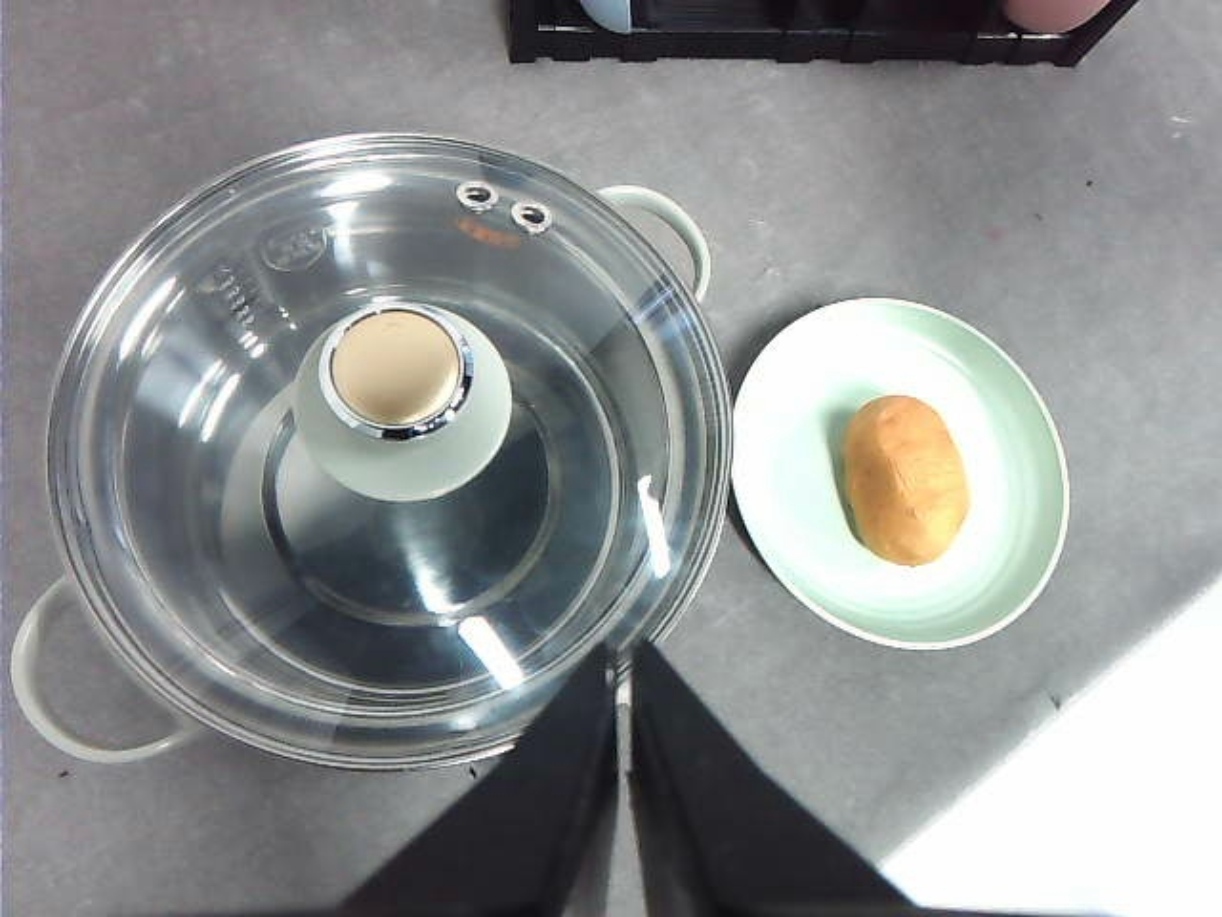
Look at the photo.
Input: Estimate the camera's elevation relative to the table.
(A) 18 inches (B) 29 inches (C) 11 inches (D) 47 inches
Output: A
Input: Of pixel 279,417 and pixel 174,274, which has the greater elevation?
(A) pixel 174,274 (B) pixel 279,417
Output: A
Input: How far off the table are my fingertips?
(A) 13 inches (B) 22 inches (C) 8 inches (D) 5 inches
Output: A
